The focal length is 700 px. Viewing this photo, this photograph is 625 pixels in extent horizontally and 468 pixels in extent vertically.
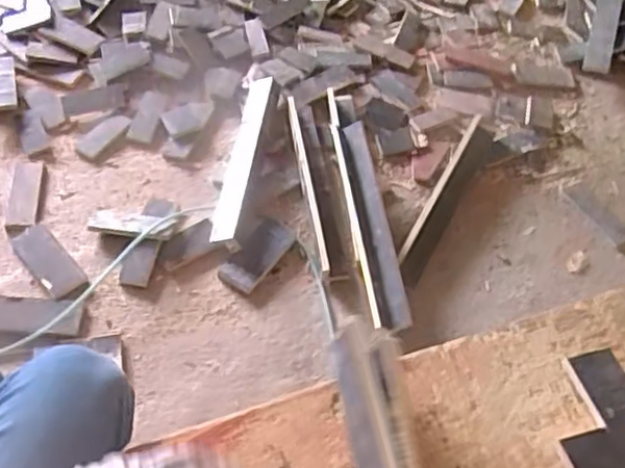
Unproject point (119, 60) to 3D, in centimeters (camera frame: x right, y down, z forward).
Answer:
(-54.3, -48.7, 192.0)

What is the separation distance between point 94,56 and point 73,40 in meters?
0.102

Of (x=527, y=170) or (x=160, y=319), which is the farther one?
(x=527, y=170)

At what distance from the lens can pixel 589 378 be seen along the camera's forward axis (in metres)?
0.689

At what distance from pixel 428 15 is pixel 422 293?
1.044 meters

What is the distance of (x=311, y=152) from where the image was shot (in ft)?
5.796

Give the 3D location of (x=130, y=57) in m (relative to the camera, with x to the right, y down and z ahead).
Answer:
(-0.515, -0.499, 1.935)

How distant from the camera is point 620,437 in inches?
25.63

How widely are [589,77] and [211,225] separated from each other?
1.173m

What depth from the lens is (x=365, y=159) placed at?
5.475 ft

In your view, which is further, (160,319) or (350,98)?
(350,98)

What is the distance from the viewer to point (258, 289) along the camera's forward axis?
1.528m

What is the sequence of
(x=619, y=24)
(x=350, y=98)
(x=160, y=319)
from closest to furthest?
(x=160, y=319), (x=350, y=98), (x=619, y=24)

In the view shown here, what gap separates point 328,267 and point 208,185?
0.372 meters

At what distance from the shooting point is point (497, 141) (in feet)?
6.068

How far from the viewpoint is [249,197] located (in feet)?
5.542

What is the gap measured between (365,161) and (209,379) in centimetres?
62.7

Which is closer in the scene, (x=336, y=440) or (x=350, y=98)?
(x=336, y=440)

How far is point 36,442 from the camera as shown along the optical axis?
1.810ft

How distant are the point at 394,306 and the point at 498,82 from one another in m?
0.840

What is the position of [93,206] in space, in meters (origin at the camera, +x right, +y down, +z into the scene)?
(-0.535, -0.068, 1.664)

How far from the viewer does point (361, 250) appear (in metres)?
1.572

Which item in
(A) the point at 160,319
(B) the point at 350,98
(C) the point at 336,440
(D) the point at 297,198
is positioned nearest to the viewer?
(C) the point at 336,440
